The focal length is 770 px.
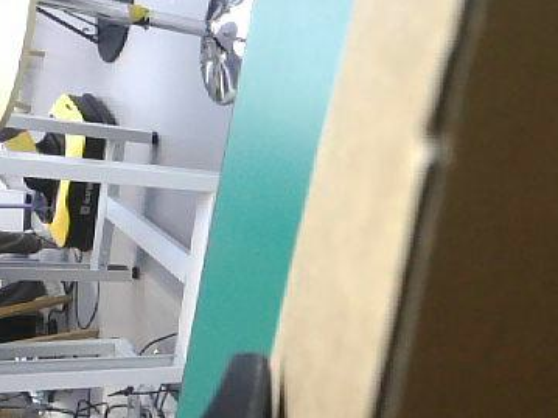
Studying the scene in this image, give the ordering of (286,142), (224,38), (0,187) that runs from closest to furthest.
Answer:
(286,142)
(224,38)
(0,187)

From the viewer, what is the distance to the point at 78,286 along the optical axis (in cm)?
339.7

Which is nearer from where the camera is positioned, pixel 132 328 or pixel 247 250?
pixel 247 250

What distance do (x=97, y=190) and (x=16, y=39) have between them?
3.765 ft

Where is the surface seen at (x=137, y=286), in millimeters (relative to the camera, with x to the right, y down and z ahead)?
(-519, 286, 2821)

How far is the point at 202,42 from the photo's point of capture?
2.44m

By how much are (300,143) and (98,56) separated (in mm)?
3101

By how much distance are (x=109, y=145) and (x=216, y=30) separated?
814 mm

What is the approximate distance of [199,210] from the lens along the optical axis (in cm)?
208.7

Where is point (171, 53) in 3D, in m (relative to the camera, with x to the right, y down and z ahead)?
(-0.381, -0.554, 2.737)

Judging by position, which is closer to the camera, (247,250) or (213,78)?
(247,250)

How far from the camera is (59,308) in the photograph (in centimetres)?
345.4

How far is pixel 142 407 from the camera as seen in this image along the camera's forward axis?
7.512 feet

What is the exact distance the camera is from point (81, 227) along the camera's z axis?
123.14 inches

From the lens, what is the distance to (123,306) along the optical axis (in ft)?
9.63

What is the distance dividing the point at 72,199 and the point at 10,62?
1.21m

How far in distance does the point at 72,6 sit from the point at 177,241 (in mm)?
759

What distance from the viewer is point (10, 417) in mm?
2771

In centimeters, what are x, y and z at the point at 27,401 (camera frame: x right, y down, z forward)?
(-94.3, 72.3, 289.6)

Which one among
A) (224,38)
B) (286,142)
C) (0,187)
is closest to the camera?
(286,142)

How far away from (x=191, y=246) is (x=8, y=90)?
2.054ft

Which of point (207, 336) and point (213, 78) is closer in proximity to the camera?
point (207, 336)

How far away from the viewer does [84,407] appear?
2.81 metres
